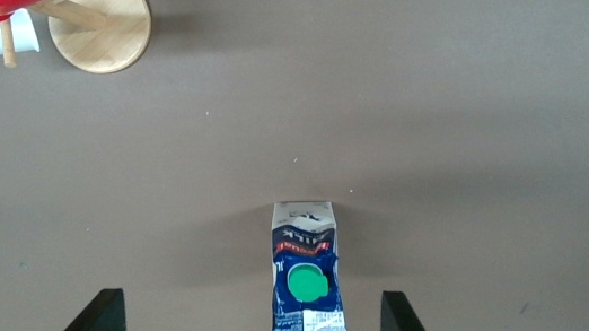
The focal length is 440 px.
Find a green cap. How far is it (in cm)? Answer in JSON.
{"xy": [307, 285], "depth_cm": 38.8}
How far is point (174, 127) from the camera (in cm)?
57.1
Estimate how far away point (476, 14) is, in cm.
54.7
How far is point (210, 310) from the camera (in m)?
0.611
